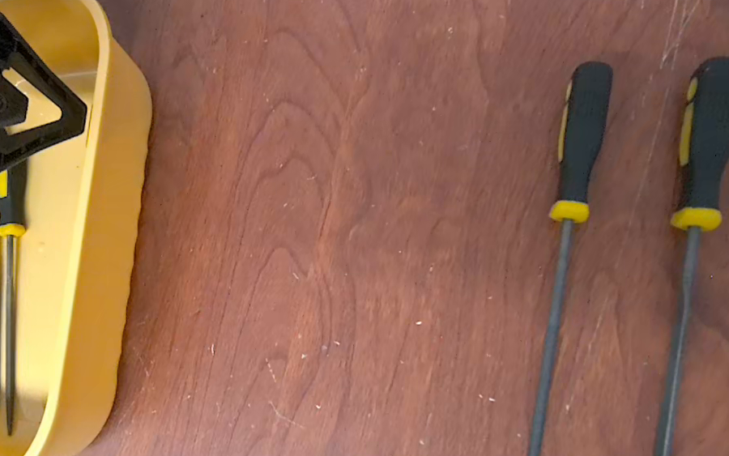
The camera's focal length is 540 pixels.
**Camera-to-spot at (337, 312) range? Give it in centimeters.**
26.0 cm.

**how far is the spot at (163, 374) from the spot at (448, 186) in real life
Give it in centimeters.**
16.6 cm.

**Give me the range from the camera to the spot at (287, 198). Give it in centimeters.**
27.8 cm.

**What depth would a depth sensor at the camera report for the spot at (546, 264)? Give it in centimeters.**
25.1 cm.

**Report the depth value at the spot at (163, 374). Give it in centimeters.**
26.8 cm.

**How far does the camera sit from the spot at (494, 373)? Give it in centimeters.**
24.4 cm.

